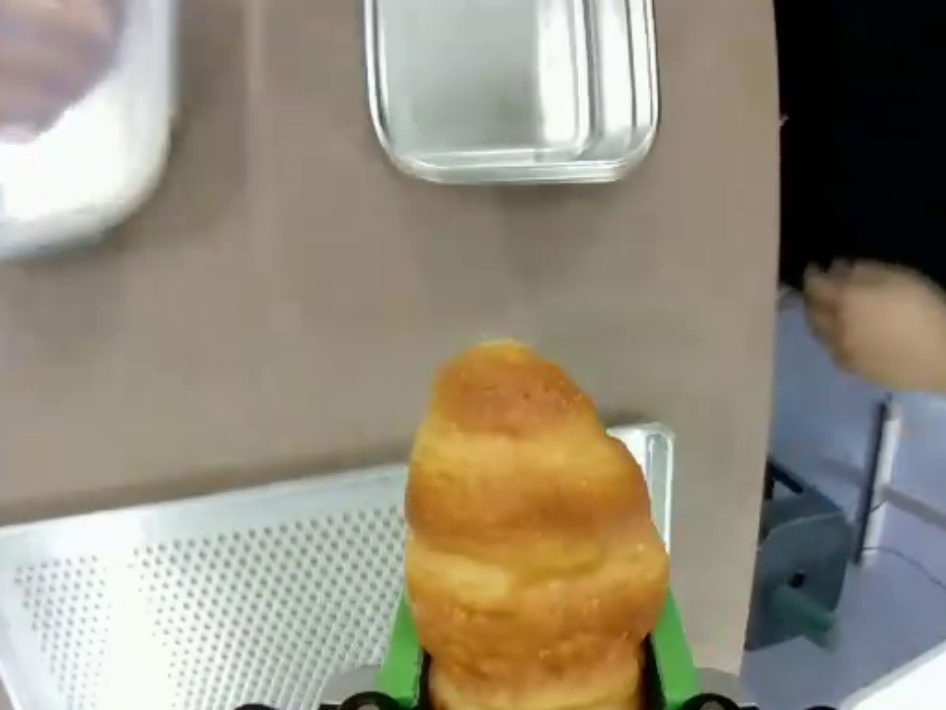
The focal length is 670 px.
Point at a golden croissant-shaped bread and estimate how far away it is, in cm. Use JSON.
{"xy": [534, 551], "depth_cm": 10.6}
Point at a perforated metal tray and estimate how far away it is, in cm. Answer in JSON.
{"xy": [133, 624], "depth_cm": 30.2}
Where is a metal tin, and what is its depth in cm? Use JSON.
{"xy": [507, 80], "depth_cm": 30.2}
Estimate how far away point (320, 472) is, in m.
0.322
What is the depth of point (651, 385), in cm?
37.8
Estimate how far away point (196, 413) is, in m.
0.291
